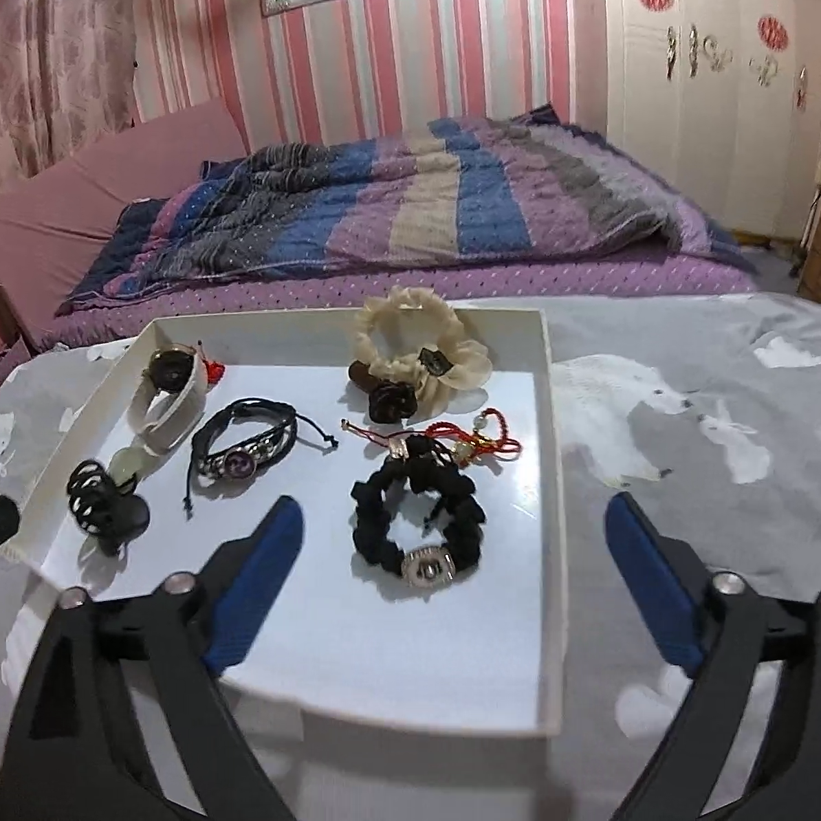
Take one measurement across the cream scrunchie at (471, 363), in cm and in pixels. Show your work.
True size: about 8.4 cm
Edges: (369, 298), (460, 390)
Size in the image = sqrt((460 - 369)^2 + (390 - 298)^2) = 129 px
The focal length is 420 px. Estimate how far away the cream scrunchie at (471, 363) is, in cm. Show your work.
Distance = focal length * true size / size in the image = 420 * 8.4 / 129 = 27.3 cm
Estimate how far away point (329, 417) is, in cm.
25.9
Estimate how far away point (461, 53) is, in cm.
200.8
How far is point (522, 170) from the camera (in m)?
1.305
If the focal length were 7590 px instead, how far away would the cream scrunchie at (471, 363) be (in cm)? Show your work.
Distance = focal length * true size / size in the image = 7590 * 8.4 / 129 = 494.2 cm
